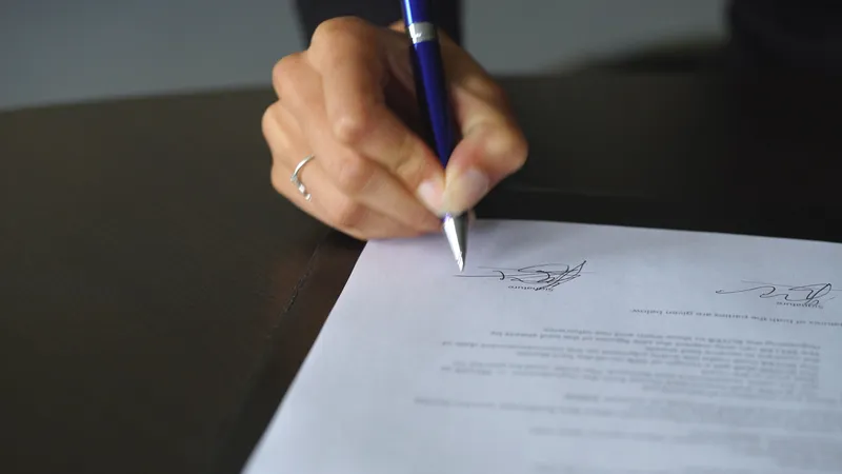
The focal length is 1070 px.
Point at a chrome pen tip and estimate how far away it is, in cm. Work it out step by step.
Location: (457, 237)
Edges: (455, 216), (461, 271)
Size in pixels = √((461 - 455)² + (271 - 216)²) = 55 px
Physical size ≈ 1.9 cm
Depth = focal length · physical size / size in pixels = 1070 · 1.9 / 55 = 37.0 cm
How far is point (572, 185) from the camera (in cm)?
42.0
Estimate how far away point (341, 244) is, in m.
0.392
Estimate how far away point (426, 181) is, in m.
0.365
